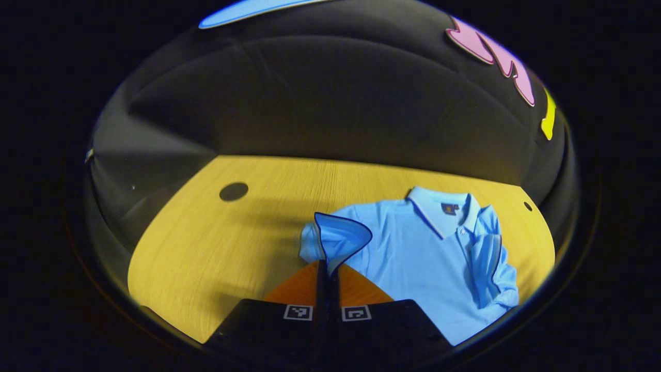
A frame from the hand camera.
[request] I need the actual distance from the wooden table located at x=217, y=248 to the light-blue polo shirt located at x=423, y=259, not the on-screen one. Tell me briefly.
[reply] Roughly 268 mm.
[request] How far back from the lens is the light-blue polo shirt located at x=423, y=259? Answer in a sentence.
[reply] The camera is 175 mm from the light-blue polo shirt located at x=423, y=259.
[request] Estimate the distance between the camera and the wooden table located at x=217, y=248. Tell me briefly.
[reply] Approximately 165 mm.
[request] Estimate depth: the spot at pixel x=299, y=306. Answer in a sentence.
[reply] The spot at pixel x=299, y=306 sits about 60 mm away.
